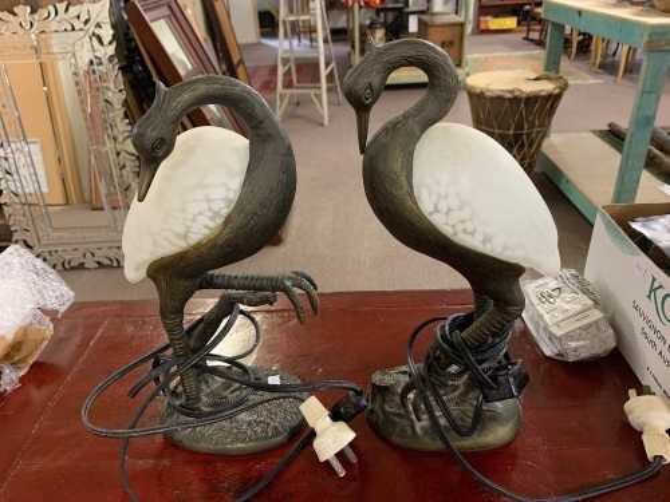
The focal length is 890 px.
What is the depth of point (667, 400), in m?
0.90
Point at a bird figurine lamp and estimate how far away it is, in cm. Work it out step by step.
Location: (457, 232)
Edge pixels: (417, 39), (477, 449)
Size in the image = sqrt((477 - 417)^2 + (449 - 39)^2) = 414 px
Actual size ≈ 36.9 cm
Distance = focal length * actual size / size in the image = 890 * 36.9 / 414 = 79.3 cm
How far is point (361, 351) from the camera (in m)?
1.03
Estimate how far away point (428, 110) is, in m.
0.79
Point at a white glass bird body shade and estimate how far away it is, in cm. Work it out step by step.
Location: (483, 197)
Edge pixels: (421, 138), (559, 271)
Size in the image = sqrt((559 - 421)^2 + (271 - 138)^2) = 192 px
Actual size ≈ 16.8 cm
Distance = focal length * actual size / size in the image = 890 * 16.8 / 192 = 77.9 cm
